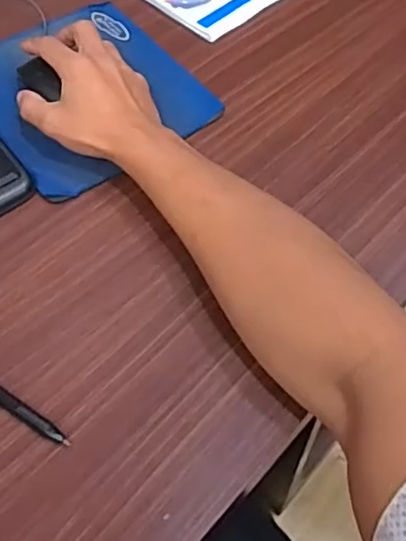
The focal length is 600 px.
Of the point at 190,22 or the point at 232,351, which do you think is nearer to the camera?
the point at 232,351

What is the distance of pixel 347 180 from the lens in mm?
475

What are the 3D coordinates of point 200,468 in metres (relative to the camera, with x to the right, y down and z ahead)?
(0.000, 0.108, 0.378)

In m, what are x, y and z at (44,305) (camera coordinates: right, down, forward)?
(-0.108, 0.019, 0.432)

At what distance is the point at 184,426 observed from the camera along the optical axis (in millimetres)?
389

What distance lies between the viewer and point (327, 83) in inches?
21.08

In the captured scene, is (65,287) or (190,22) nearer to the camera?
(65,287)

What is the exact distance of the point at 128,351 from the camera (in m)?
0.413

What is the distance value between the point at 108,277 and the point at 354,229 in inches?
7.32

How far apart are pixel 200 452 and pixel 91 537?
0.070 m

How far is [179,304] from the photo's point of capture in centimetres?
42.7

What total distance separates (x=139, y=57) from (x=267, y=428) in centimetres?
35.7

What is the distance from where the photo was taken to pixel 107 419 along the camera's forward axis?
39.2cm

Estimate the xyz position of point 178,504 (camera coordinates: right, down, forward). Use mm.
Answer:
(-12, 124, 370)

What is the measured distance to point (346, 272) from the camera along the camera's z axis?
348 mm

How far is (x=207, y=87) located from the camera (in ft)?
1.735

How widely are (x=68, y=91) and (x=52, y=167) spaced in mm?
62

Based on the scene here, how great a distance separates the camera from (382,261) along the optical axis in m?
0.437

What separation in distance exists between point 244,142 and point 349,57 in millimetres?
161

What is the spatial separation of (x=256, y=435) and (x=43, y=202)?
0.231m
